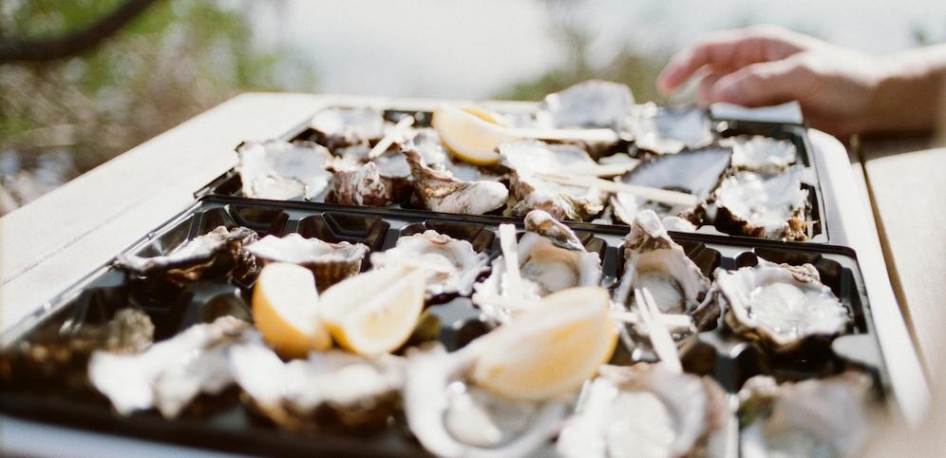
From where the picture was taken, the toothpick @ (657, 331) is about 39 centimeters away.
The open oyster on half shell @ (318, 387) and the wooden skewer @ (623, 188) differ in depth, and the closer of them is the open oyster on half shell.
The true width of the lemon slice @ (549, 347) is 4 centimeters.
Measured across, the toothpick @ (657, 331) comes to 1 centimeter.
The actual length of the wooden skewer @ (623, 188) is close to 10 centimeters.
